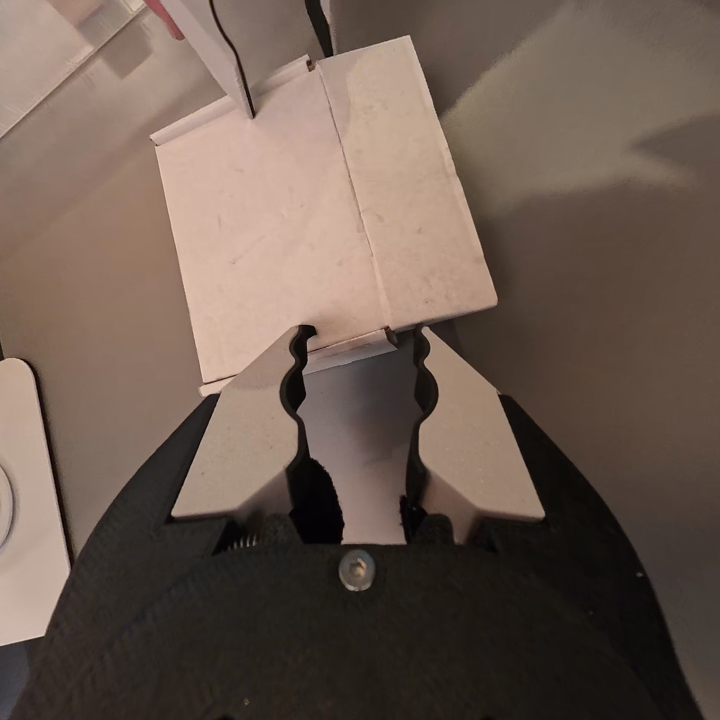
[request] Can you tell if the closed white mailer box at pixel 311,218 is more than 20 cm away from the camera?
[A] Yes
[B] No
[reply] B
[request] How much farther than the grey table at pixel 584,272 is the point at 131,108 from the camera?
[A] 17.7 cm
[B] 36.4 cm
[C] 8.6 cm
[reply] C
[request] How far into the scene is the point at 254,257, counting from the camera?
[A] 15.9 cm
[B] 7.7 cm
[C] 3.7 cm
[D] 1.8 cm
[reply] A
[request] How far is the point at 178,449 from where the picture was taken?
[A] 7.5 cm
[B] 42.7 cm
[C] 23.9 cm
[D] 13.3 cm
[reply] A
[request] I want to know how far the point at 636,318 is from the camera.
[A] 16.2 cm
[B] 9.2 cm
[reply] A
[request] Along the camera's depth axis, how much farther is the point at 11,191 than the point at 582,40?
[A] 10.7 cm
[B] 6.7 cm
[C] 2.6 cm
[D] 4.2 cm
[reply] A
[request] Work out how far the closed white mailer box at pixel 311,218 is from the point at 11,191.
[A] 94.5 cm
[B] 34.0 cm
[C] 157.4 cm
[D] 56.7 cm
[reply] B
